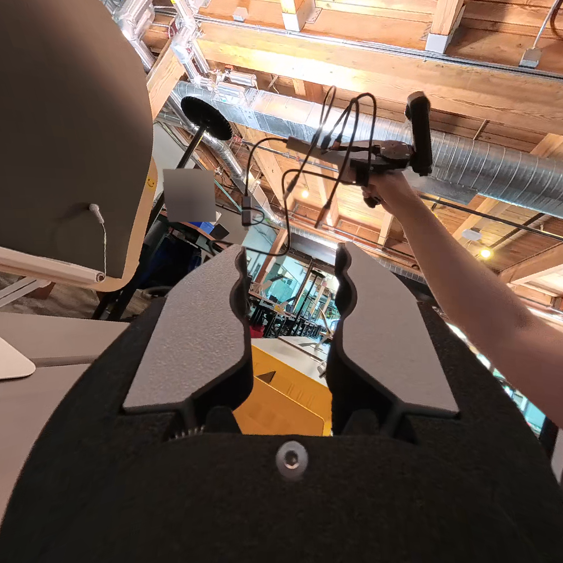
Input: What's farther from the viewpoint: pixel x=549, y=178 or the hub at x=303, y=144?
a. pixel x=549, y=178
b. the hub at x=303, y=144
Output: a
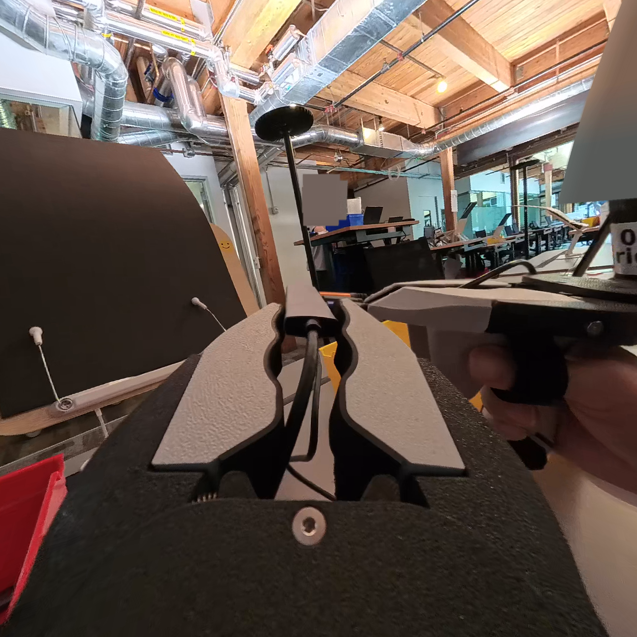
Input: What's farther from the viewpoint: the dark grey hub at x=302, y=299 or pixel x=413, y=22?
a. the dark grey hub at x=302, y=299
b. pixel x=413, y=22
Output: b
